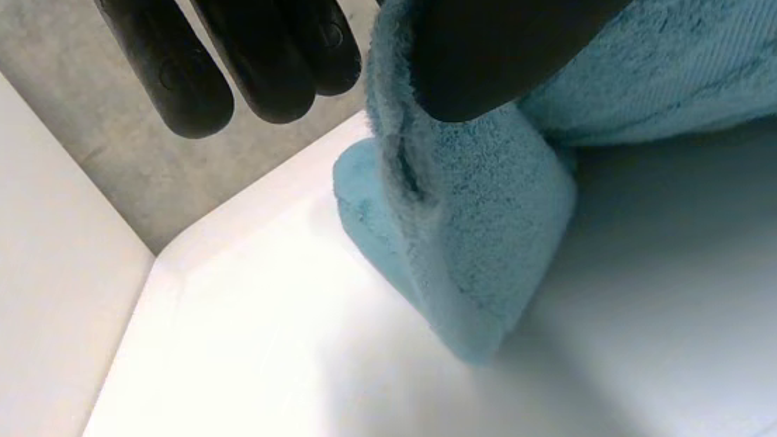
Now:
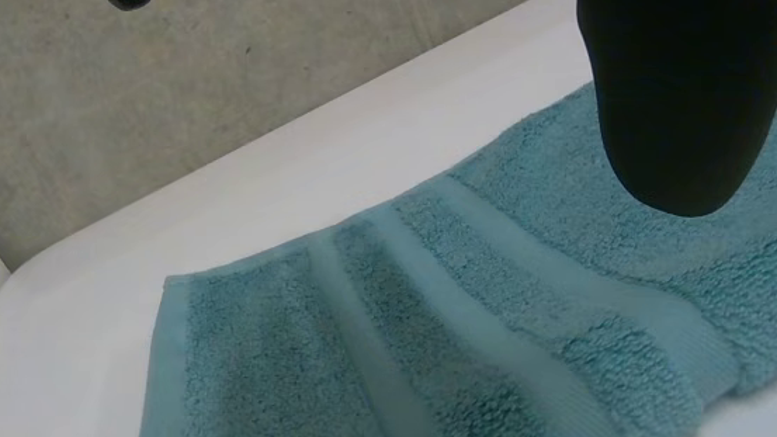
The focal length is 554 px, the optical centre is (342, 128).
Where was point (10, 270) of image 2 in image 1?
[154, 253]
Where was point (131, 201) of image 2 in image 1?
[255, 179]
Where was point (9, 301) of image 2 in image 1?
[162, 280]
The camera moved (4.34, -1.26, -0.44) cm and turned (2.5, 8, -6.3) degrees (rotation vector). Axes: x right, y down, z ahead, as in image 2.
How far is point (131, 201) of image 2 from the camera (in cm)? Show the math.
Same point in image 1: (255, 179)
Lens distortion: small
With the camera's turn undone = (255, 179) rotated by (-2.5, -8, 6.3) degrees = (166, 191)
Parallax in x = 166 − 131 = 35 px
Pixels from centre = 166 − 342 = -176 px
Depth = (focal length × move right − pixels from centre × move ahead) / parallax = (554 × 4.34 − (-176) × (-0.44)) / 35 = (2404.36 − 77.44) / 35 = 2326.92 / 35 = 66.5 cm
